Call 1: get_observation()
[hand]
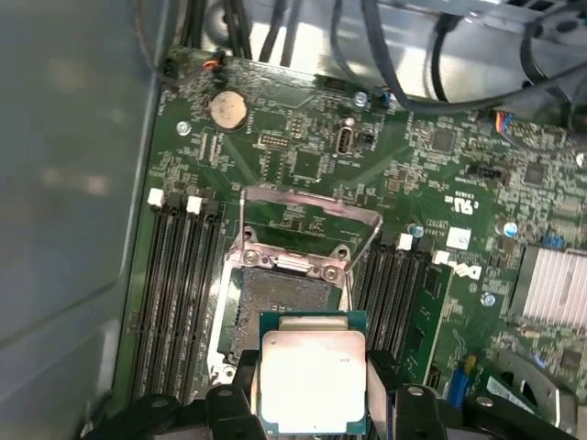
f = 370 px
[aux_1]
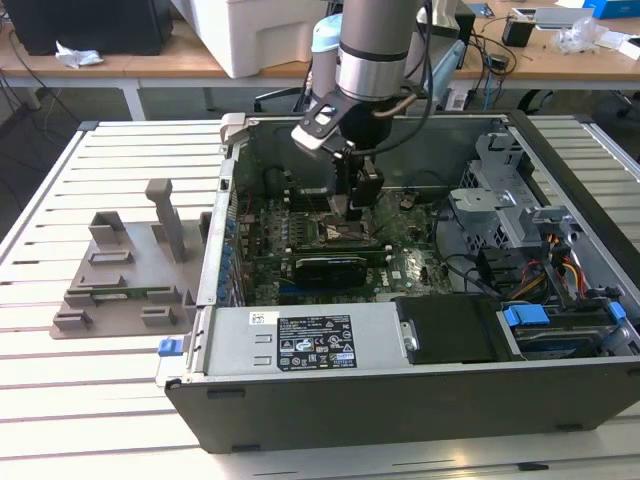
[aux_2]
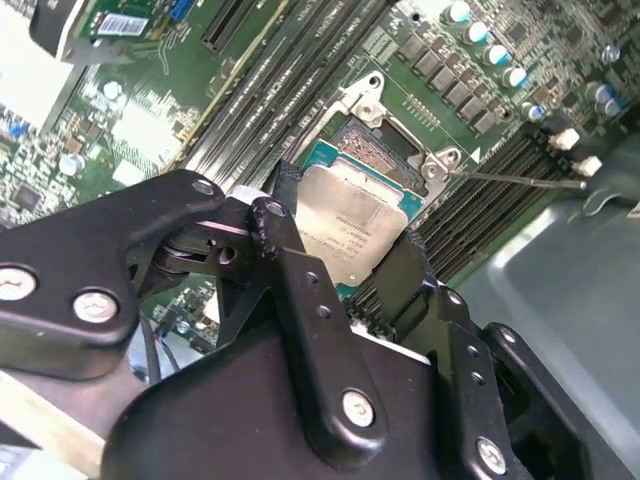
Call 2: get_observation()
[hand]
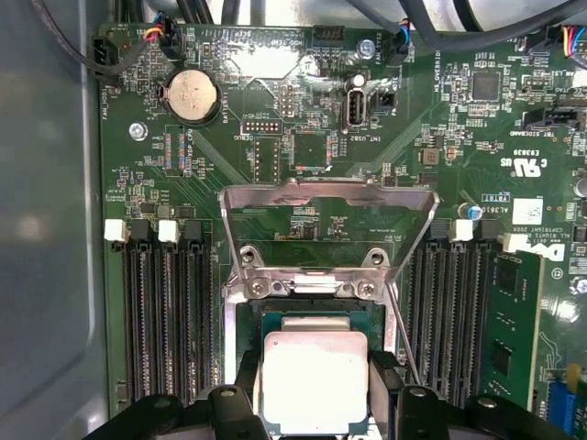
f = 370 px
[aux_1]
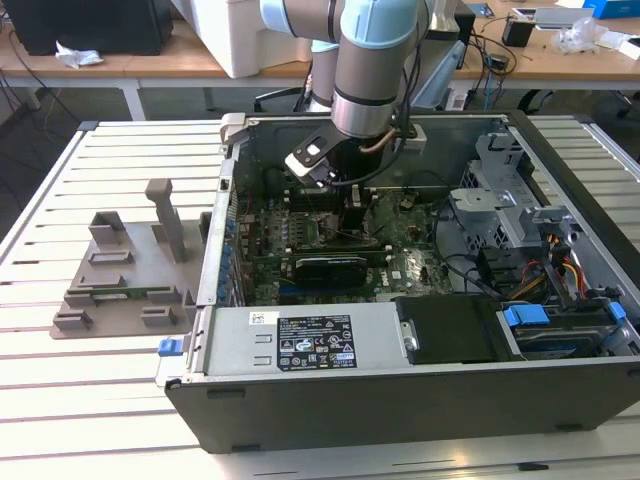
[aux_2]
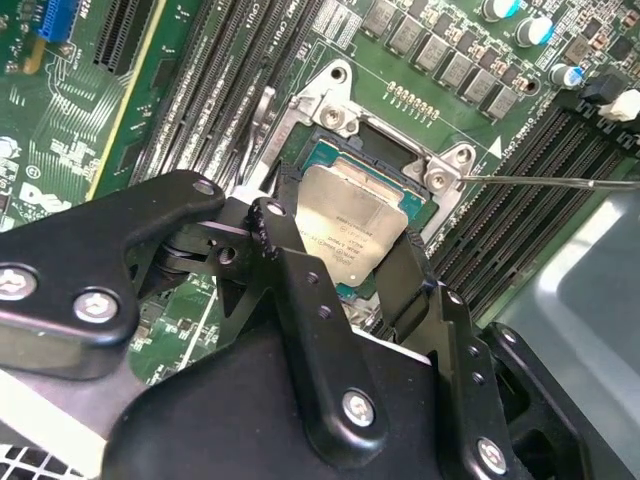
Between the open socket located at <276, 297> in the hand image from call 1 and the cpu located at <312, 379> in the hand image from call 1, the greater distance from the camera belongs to the open socket.
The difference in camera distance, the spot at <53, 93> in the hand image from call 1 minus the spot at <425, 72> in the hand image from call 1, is -0.098m.
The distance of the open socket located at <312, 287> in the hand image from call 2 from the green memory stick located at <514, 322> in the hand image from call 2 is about 0.080m.
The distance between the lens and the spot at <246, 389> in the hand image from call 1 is 0.117m.
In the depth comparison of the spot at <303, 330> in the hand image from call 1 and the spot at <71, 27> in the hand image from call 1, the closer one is the spot at <71, 27> in the hand image from call 1.
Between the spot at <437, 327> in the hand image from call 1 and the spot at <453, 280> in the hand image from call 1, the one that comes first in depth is the spot at <437, 327> in the hand image from call 1.
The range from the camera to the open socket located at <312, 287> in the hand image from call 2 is 0.153m.
